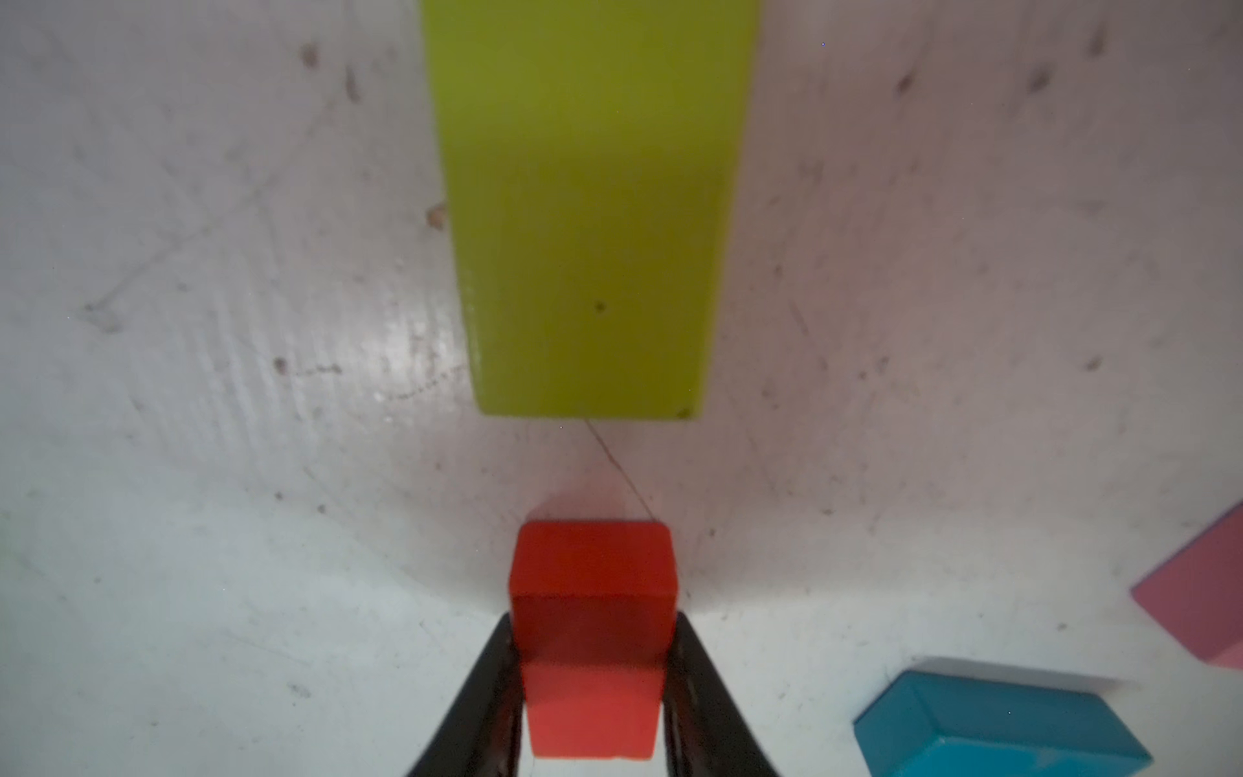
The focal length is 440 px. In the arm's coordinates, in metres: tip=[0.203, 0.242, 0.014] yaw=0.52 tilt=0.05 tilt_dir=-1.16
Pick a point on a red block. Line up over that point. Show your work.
Red block: at (593, 575)
Where the gripper would land: (606, 636)
Error right in the picture ~ -0.002 m
Error up in the picture ~ 0.024 m
Picture right, in the arm's axes = (cos(yaw), sin(yaw)) = (cos(0.52), sin(0.52)) = (0.868, 0.497)
Picture up, in the arm's axes = (-sin(yaw), cos(yaw)) = (-0.497, 0.868)
Move = error right * picture right + error up * picture up = -0.002 * (0.868, 0.497) + 0.024 * (-0.497, 0.868) = (-0.014, 0.020) m
New position = tip + move = (0.203, 0.242) + (-0.014, 0.020) = (0.189, 0.262) m
Length of the move = sqrt((-0.014)**2 + 0.020**2) = 0.024 m
Already lined up (within 0.02 m)? 0.024 >= 0.02, so no
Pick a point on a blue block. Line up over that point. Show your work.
Blue block: at (942, 726)
Where the gripper would land: (606, 636)
Error right in the picture ~ 0.082 m
Error up in the picture ~ -0.026 m
Picture right, in the arm's axes = (cos(yaw), sin(yaw)) = (cos(0.52), sin(0.52)) = (0.868, 0.497)
Picture up, in the arm's axes = (-sin(yaw), cos(yaw)) = (-0.497, 0.868)
Move = error right * picture right + error up * picture up = 0.082 * (0.868, 0.497) + (-0.026) * (-0.497, 0.868) = (0.084, 0.018) m
New position = tip + move = (0.203, 0.242) + (0.084, 0.018) = (0.287, 0.260) m
Length of the move = sqrt(0.084**2 + 0.018**2) = 0.086 m
Already lined up (within 0.02 m)? 0.086 >= 0.02, so no
